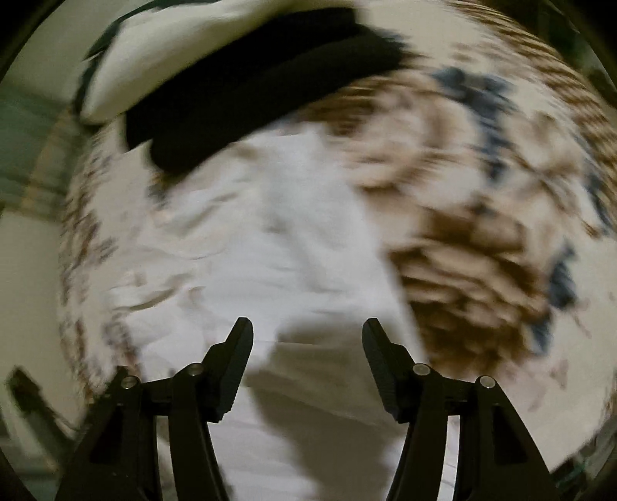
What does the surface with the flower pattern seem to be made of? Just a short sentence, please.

It seems to be covered in a printed fabric.

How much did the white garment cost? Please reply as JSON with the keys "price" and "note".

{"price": null, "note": "The photo doesn't show what the white garment cost, so I can't tell."}

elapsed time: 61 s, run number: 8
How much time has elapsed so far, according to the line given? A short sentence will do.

The elapsed time is 61 seconds.

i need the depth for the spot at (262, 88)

It's roughly 20.5 cm from the lens.

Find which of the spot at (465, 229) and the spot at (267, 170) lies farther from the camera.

The spot at (267, 170).

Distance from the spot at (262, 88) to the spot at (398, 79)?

Straight line: 14.7 cm.

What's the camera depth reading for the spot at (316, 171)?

It's 21.5 cm away.

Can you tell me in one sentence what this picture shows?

Two black gripper fingers reach over a rumpled white garment lying on floral fabric, with folded black and white cloth behind it.

